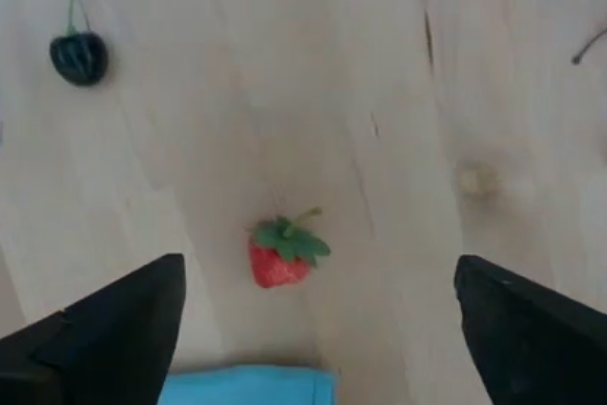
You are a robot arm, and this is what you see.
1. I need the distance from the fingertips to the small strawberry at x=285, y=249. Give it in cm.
about 11.4 centimeters
